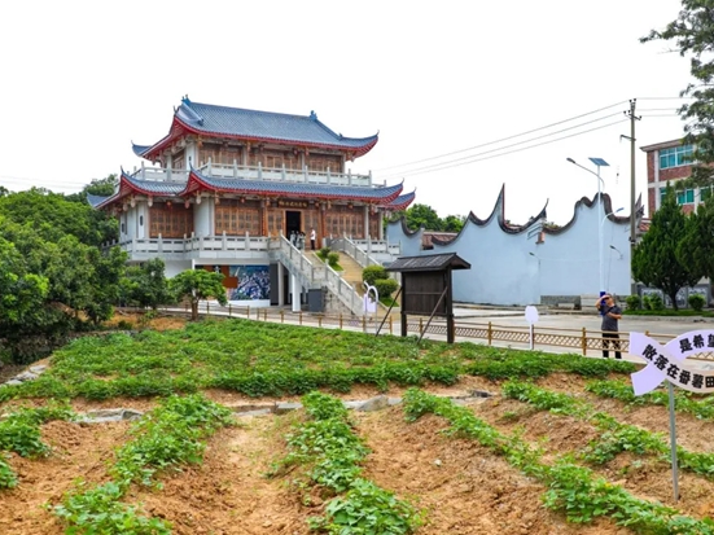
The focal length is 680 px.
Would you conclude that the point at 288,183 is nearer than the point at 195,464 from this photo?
No

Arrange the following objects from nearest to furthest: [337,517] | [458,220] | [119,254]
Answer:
[337,517] < [119,254] < [458,220]

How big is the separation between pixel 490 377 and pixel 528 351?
3518 millimetres

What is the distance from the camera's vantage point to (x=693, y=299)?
99.0 feet

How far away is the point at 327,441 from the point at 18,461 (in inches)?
124

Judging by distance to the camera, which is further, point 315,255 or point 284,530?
point 315,255

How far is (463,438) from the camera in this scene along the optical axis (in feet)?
25.7

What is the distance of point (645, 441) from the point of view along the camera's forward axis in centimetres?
712

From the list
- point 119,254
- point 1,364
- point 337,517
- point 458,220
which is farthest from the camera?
point 458,220

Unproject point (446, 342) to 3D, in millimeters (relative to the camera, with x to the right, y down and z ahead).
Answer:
(2498, 2097, 19016)

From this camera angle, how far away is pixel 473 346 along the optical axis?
17564 mm

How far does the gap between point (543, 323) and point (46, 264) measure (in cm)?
1883

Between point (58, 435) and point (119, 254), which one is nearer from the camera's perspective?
point (58, 435)

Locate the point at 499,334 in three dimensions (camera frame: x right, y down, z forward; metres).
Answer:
(4.39, 2.07, 20.93)

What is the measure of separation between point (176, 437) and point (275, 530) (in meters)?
2.43

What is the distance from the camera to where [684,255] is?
28.9 m

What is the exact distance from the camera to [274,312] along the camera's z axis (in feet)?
110

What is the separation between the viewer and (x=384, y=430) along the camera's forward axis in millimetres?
9072

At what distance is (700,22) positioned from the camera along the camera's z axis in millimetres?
21255

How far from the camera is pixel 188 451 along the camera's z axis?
7314 mm

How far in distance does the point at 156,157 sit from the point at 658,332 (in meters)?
35.4

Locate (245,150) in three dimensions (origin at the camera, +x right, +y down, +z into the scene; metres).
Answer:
(-6.72, -7.04, 41.45)

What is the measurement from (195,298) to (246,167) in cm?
1312
